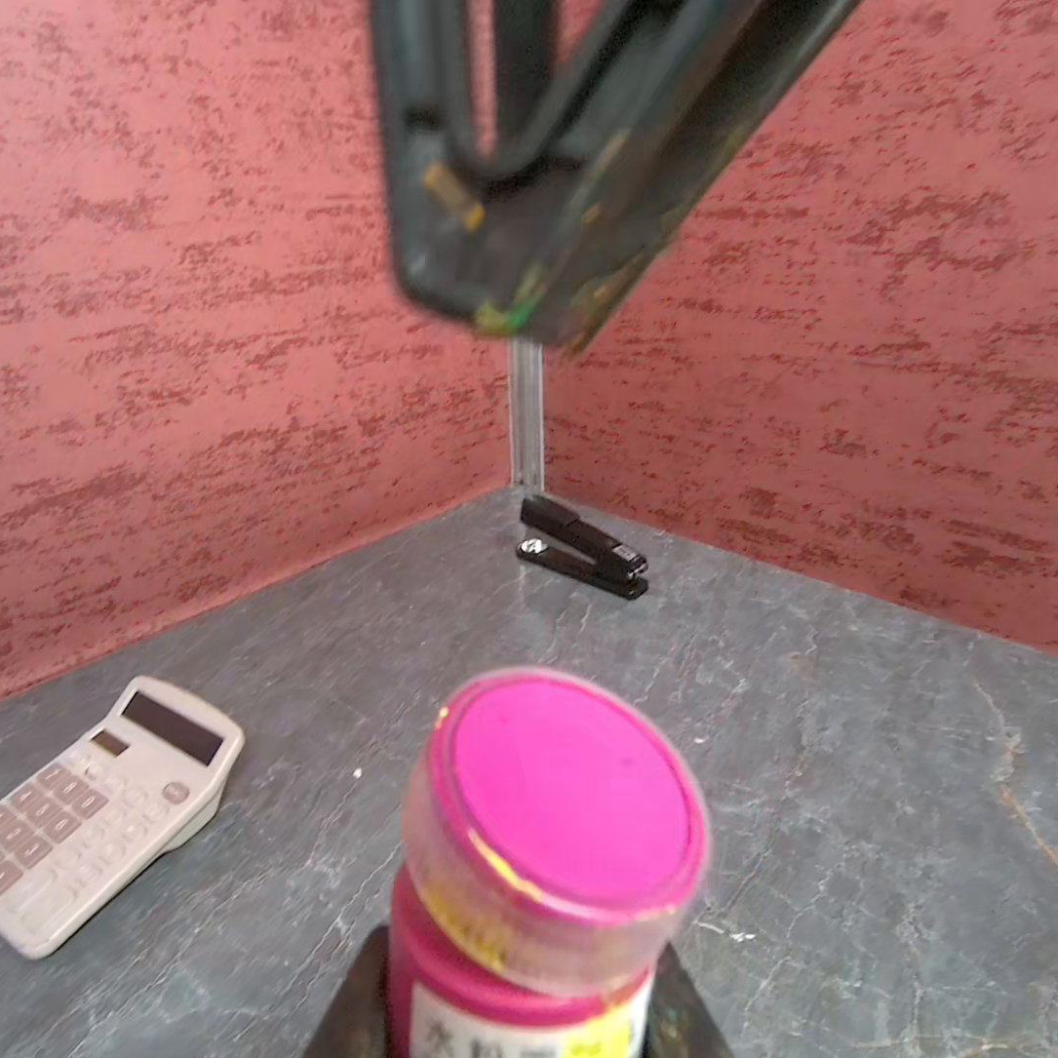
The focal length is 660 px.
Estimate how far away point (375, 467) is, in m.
0.76
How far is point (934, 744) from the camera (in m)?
0.45
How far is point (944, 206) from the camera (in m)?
0.54
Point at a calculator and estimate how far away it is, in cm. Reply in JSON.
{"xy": [118, 802], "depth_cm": 39.2}
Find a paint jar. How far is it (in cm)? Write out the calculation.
Location: (553, 810)
Endpoints: (417, 766), (690, 903)
Span in the image = sqrt((690 - 417)^2 + (903 - 766)^2) = 305 px
Real span: about 2.9 cm
Depth = focal length * real span / span in the image = 660 * 2.9 / 305 = 6.3 cm
